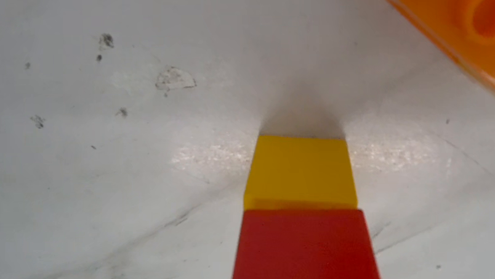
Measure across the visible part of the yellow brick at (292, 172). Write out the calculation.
Physical size ≈ 3.1 cm
Edge pixels: (249, 173), (352, 172)
Size in pixels = sqrt((352 - 249)^2 + (173 - 172)^2) = 103 px
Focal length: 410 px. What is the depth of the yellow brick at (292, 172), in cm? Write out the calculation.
Distance = focal length * physical size / size in pixels = 410 * 3.1 / 103 = 12.3 cm
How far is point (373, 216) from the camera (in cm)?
16.0
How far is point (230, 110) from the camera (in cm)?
14.3
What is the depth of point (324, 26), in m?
0.13
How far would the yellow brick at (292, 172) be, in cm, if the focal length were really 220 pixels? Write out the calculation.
Distance = focal length * physical size / size in pixels = 220 * 3.1 / 103 = 6.6 cm
